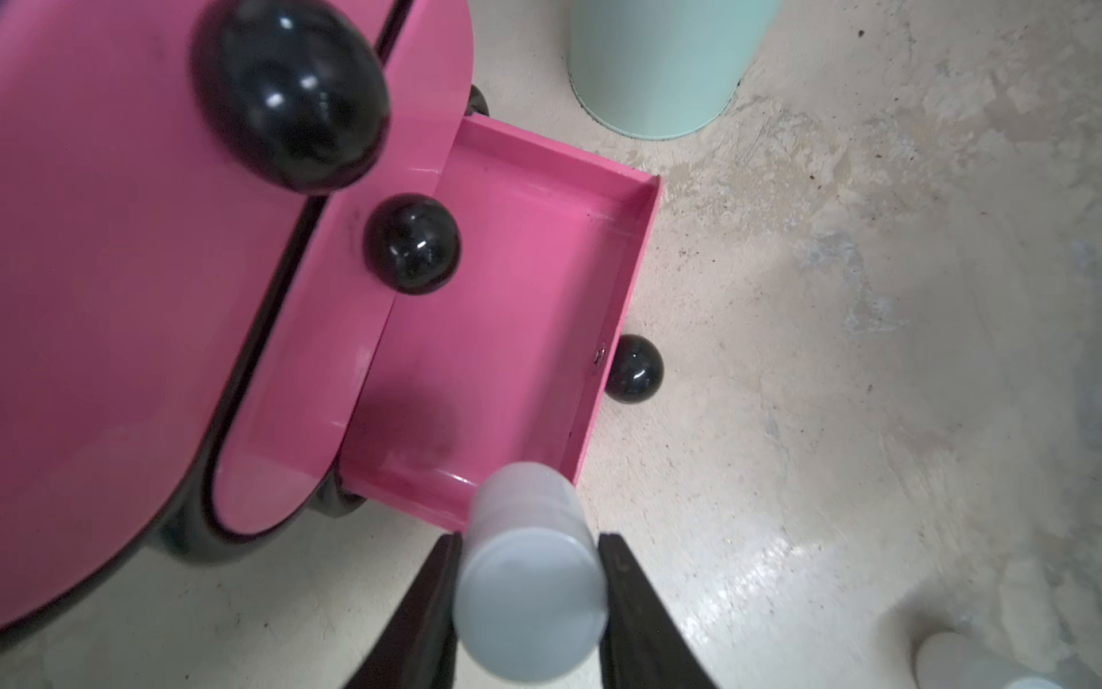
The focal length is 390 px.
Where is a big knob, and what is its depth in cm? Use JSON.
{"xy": [284, 65], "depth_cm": 5.9}
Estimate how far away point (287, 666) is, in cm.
18.4
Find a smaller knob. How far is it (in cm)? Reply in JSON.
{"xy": [411, 242], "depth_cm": 11.4}
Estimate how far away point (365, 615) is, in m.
0.186
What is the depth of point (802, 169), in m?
0.219
